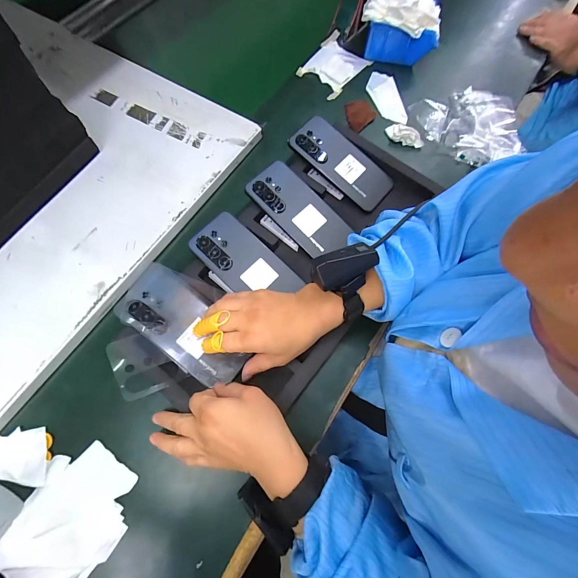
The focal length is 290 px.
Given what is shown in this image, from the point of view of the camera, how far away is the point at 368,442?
403 mm

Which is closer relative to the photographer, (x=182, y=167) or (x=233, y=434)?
(x=233, y=434)

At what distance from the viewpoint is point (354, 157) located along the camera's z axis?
18.92 inches

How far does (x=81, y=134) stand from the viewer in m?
0.437

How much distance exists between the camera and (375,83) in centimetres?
60.1

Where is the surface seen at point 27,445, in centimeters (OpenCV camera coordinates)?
(-31.1, 18.6, 33.3)

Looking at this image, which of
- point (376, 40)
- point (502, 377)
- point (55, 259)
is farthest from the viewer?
point (376, 40)

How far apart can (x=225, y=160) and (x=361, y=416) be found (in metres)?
0.444

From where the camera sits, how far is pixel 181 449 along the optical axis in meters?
0.301

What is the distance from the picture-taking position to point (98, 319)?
0.379 m

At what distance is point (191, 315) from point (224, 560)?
0.400 meters

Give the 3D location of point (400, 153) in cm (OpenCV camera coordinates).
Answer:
(20.0, -24.3, 54.3)

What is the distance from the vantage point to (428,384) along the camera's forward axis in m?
0.249

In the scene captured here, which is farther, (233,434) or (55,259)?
(55,259)

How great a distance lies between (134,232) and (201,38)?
100.9 centimetres

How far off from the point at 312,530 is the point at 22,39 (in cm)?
88.8

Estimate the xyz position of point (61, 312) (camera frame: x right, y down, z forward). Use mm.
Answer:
(-304, 32, 382)

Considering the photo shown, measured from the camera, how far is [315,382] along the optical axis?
14.38 inches

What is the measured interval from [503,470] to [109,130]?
65.2cm

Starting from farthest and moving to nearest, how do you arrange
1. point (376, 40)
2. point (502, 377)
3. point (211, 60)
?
point (211, 60)
point (376, 40)
point (502, 377)

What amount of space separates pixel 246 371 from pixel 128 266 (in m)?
0.227

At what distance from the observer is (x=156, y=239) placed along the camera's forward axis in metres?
0.422

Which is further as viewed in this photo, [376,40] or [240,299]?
[376,40]
